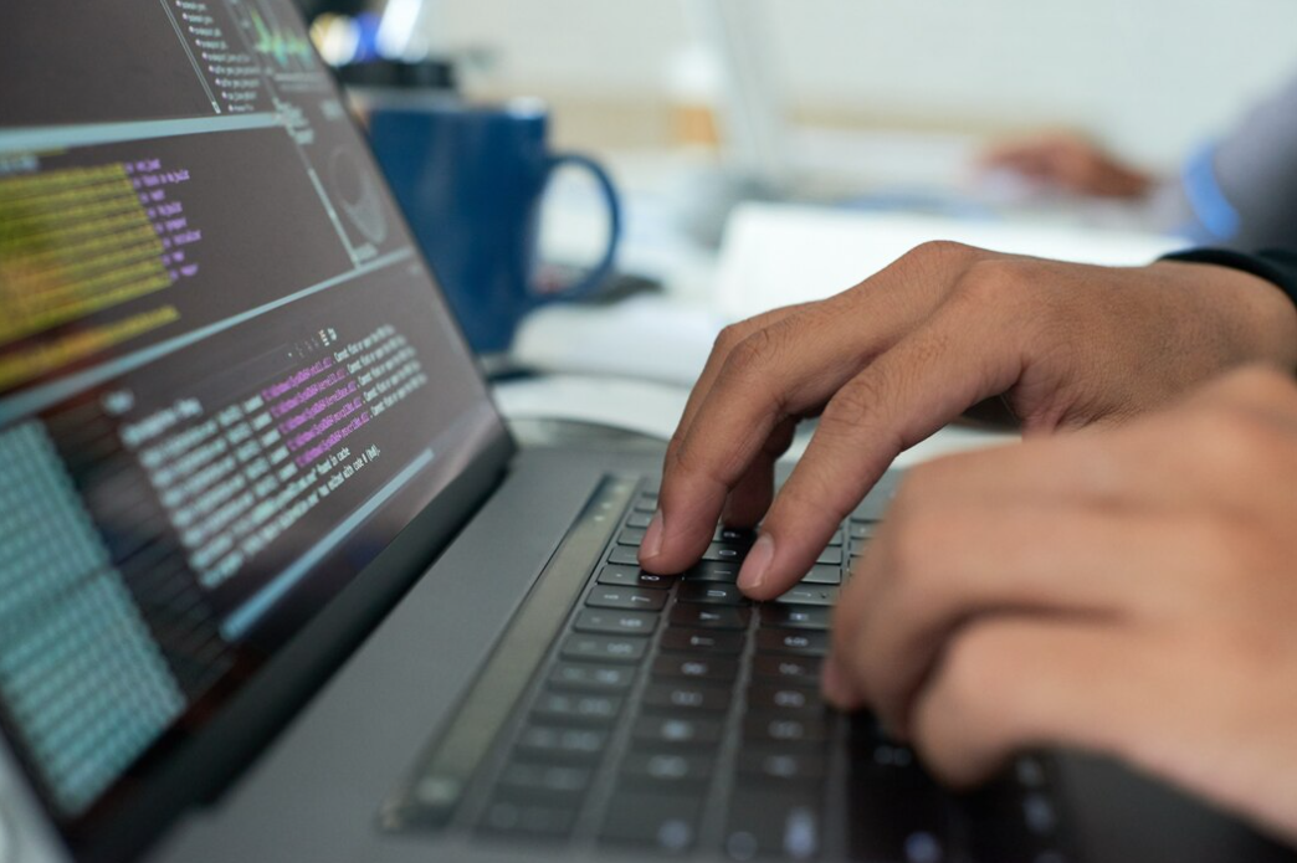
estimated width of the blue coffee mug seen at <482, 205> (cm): 8.1
